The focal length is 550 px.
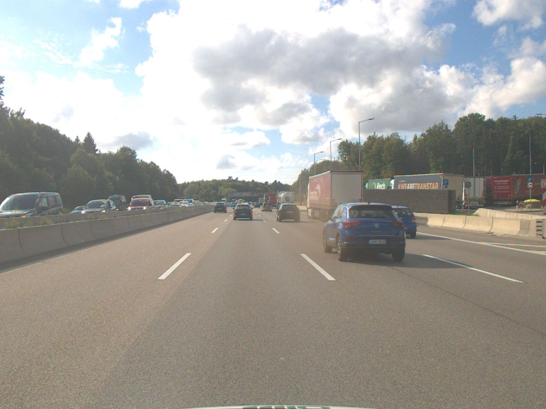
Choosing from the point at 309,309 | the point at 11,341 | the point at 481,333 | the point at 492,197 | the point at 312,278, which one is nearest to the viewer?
the point at 11,341

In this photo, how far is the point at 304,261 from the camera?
14.8 meters

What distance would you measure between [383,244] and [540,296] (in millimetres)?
4375

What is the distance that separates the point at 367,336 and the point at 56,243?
1366 centimetres

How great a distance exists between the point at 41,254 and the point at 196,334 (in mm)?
11019

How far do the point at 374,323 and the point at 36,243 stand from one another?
39.5 feet

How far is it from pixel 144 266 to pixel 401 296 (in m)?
6.70

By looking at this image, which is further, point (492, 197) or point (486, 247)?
point (492, 197)

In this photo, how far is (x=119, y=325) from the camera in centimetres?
690

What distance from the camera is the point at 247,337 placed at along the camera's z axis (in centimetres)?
637

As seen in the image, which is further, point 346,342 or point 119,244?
point 119,244

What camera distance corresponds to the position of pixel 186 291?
31.7 feet

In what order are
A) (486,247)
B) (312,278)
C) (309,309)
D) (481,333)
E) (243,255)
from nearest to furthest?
(481,333), (309,309), (312,278), (243,255), (486,247)

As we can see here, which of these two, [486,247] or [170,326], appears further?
[486,247]

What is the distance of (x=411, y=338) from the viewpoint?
6.35 metres

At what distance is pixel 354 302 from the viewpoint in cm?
869

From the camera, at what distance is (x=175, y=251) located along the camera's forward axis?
17435 millimetres

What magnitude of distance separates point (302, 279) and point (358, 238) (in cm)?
255

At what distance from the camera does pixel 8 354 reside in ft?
17.9

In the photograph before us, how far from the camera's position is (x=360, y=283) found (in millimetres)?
10730

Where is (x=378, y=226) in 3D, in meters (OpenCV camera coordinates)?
(2.54, 0.49, 13.28)

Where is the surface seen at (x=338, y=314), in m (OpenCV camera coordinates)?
(0.92, 1.48, 7.78)

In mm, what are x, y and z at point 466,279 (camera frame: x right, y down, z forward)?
(3994, 1473, 11519)
